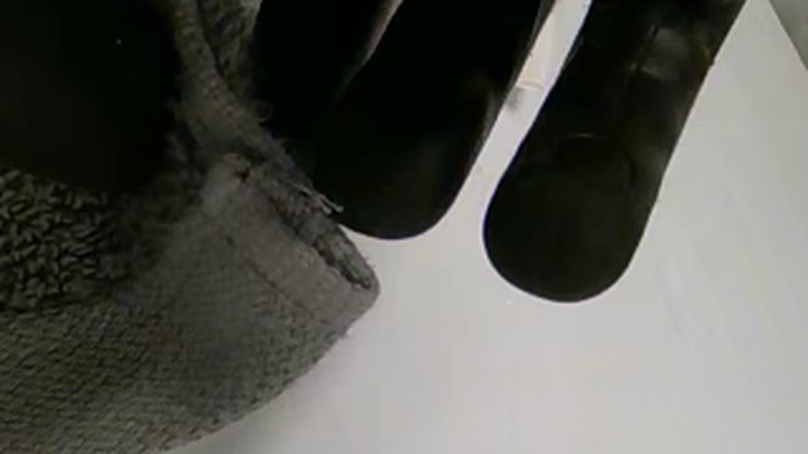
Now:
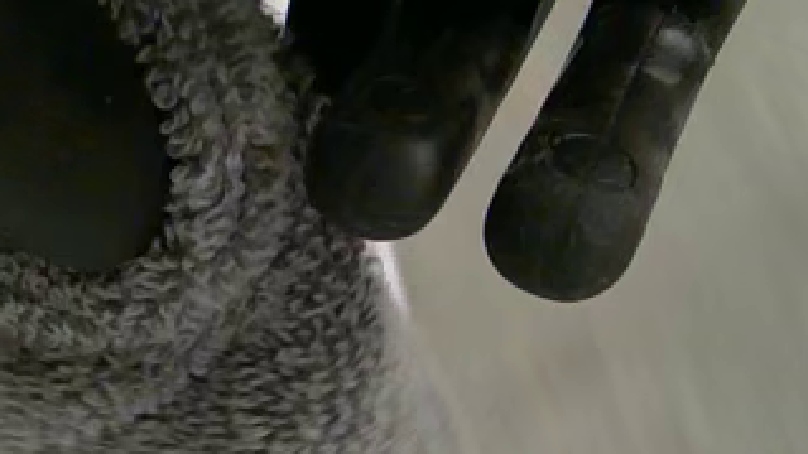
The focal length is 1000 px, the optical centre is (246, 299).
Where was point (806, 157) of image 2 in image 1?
out of view
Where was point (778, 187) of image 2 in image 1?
out of view
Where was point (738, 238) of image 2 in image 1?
out of view
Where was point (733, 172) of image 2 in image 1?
out of view
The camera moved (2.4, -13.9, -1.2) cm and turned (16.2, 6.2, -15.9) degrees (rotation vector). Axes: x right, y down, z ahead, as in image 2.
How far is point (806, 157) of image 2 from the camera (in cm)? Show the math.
In image 1: out of view, so can't triangulate
Estimated depth ≈ 62.6 cm
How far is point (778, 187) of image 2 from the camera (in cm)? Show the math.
In image 1: out of view, so can't triangulate
Estimated depth ≈ 63.3 cm
